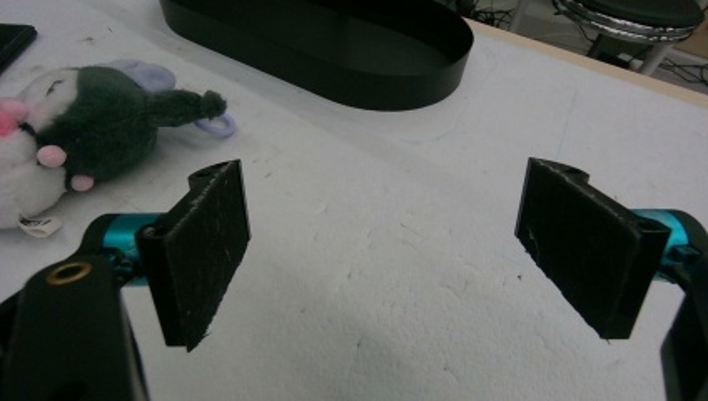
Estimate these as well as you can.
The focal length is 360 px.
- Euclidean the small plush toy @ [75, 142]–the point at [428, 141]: 7.8 inches
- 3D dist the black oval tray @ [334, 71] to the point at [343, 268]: 5.6 inches
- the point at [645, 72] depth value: 59.6 inches
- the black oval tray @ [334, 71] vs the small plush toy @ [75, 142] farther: the black oval tray
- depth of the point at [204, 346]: 5.9 inches
